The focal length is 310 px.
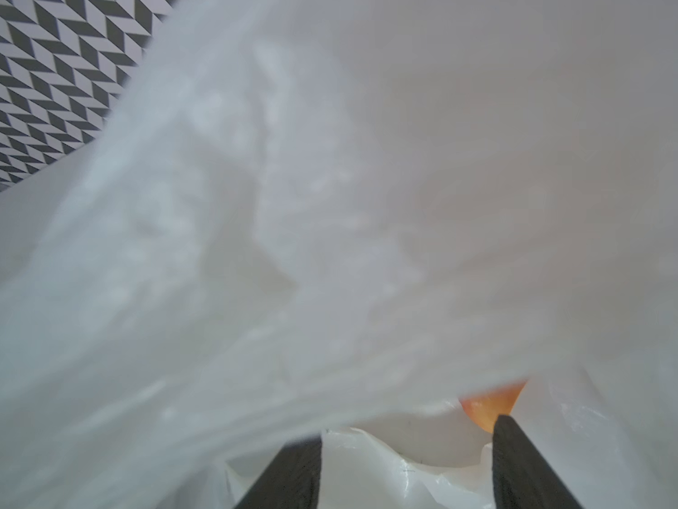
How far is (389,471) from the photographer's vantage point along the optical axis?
7.52 inches

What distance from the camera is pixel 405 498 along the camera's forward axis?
182 mm

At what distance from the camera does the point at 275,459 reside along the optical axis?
0.079 m

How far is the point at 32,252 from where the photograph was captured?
0.481 m

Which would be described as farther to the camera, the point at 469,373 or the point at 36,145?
the point at 36,145

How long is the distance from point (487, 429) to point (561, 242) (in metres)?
0.126

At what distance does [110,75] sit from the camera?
43.9 centimetres

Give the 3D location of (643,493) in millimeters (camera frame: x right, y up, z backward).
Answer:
(151, -112, -132)

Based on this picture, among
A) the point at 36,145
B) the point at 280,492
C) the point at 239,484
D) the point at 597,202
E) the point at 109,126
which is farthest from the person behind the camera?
the point at 36,145

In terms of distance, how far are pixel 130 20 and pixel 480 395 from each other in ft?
1.659

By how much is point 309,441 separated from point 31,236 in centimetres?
59.5

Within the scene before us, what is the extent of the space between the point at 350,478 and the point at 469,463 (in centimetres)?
7.8

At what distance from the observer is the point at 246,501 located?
0.220 feet

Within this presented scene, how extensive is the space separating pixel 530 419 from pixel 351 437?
0.373ft

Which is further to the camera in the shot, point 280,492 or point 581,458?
point 581,458

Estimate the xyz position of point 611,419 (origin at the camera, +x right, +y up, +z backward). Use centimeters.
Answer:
(14.7, -8.4, -14.6)

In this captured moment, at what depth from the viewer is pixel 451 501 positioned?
0.554 ft

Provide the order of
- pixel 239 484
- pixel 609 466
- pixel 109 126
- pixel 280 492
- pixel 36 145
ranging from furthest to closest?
pixel 36 145
pixel 109 126
pixel 239 484
pixel 609 466
pixel 280 492

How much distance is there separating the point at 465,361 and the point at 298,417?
0.431ft

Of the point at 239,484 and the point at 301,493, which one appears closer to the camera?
the point at 301,493

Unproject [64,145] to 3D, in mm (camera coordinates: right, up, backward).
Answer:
(-413, 157, -531)

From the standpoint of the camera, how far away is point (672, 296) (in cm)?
15.5

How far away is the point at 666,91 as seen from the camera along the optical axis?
17.8 cm
